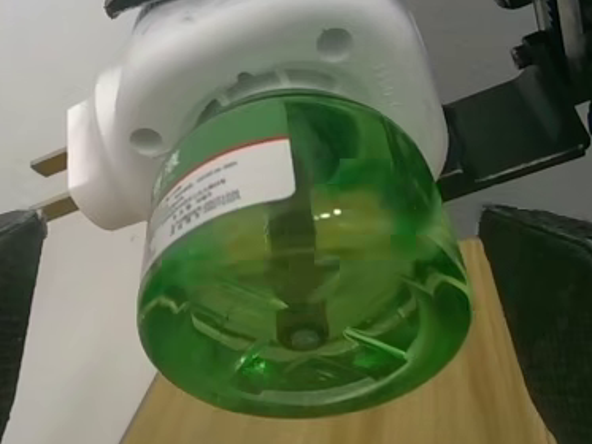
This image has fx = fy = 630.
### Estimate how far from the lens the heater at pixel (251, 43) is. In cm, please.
9.2

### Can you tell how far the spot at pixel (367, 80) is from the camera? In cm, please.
9.7

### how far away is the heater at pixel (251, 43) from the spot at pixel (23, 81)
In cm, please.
21.4

